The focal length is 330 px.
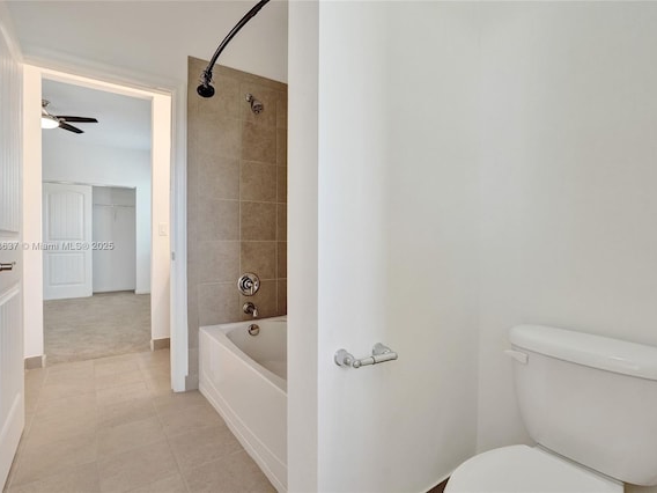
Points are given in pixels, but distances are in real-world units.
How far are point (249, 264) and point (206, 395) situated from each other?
36.2 inches

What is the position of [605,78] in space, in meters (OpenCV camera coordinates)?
(0.89, -0.54, 1.04)

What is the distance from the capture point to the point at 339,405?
39.2 inches

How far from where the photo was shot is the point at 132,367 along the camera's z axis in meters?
2.71

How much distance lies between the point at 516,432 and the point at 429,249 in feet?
2.64

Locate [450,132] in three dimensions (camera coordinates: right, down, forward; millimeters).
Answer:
(478, -446, 1288)

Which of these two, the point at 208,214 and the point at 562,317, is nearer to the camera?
the point at 562,317

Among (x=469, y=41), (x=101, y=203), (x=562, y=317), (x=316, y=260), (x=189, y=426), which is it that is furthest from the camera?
(x=101, y=203)

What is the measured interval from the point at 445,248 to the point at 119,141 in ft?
18.5

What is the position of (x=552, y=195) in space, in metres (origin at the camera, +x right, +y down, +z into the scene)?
(0.81, -0.19, 1.18)

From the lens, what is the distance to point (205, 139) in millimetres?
2288

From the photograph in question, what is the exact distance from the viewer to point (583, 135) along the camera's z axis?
1089 millimetres

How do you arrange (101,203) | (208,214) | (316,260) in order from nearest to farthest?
1. (316,260)
2. (208,214)
3. (101,203)

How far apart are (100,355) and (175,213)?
5.48 feet

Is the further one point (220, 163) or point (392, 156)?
point (220, 163)

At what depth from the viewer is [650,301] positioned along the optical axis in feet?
3.11

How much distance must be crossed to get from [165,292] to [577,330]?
3.22 m

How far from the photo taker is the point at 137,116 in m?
4.17

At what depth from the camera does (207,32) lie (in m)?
2.26

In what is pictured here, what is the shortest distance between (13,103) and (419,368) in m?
2.15

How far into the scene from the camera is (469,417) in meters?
1.39

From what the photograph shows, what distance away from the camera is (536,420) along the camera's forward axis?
104cm

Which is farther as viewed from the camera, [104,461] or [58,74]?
[58,74]
